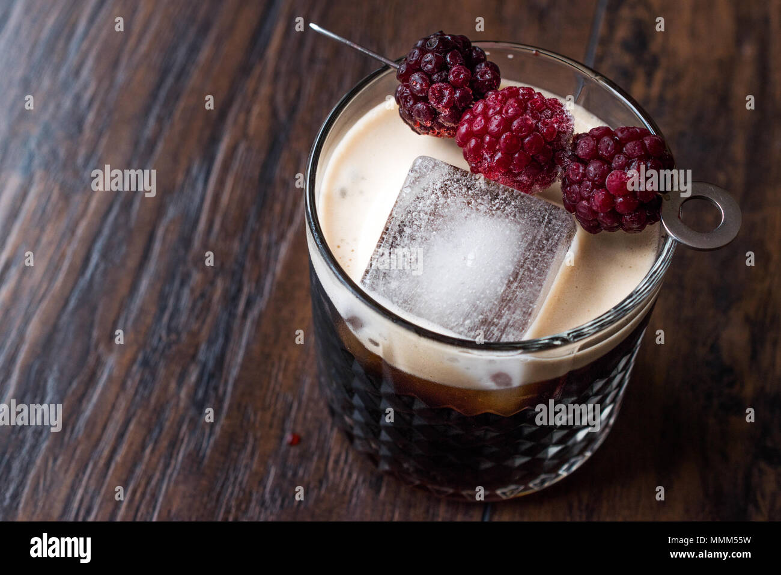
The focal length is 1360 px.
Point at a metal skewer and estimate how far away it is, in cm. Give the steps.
Location: (354, 46)
Opposite edges: (309, 24), (398, 67)
Size in pixels = √((398 − 309)² + (67 − 24)²) = 99 px
Real size ≈ 2.4 cm
Distance = focal length × real size ÷ size in pixels = 1360 × 2.4 ÷ 99 = 33.0 cm
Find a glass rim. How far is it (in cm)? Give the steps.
Location: (458, 341)
Opposite edges: (307, 178), (661, 275)
Size in pixels = √((661 − 307)² + (275 − 178)²) = 367 px
Real size ≈ 8.3 cm
Distance = focal length × real size ÷ size in pixels = 1360 × 8.3 ÷ 367 = 30.8 cm
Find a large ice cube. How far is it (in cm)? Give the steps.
Location: (468, 252)
Opposite edges: (381, 236), (557, 270)
Size in pixels = √((557 − 381)² + (270 − 236)²) = 179 px
Real size ≈ 4.2 cm
Distance = focal length × real size ÷ size in pixels = 1360 × 4.2 ÷ 179 = 31.9 cm
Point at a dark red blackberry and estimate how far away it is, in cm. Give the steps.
Location: (516, 138)
Opposite edges: (458, 128), (568, 147)
Size in pixels = √((568 − 458)² + (147 − 128)²) = 112 px
Real size ≈ 2.6 cm
Distance = focal length × real size ÷ size in pixels = 1360 × 2.6 ÷ 112 = 31.6 cm
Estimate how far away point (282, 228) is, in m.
0.412
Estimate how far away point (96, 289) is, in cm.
40.2
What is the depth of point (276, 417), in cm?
38.8
